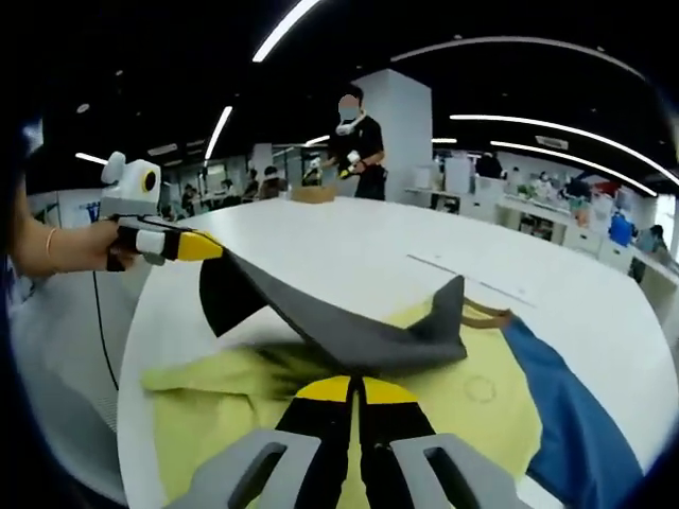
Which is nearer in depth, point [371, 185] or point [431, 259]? Point [431, 259], by the look of it.
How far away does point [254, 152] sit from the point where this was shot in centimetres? Point [254, 152] sits about 474 cm away.
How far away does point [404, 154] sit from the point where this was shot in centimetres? The camera is 274 cm from point [404, 154].
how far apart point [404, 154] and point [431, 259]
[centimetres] Just about 285 cm.
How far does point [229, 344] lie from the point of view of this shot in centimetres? I'd say 22 cm.
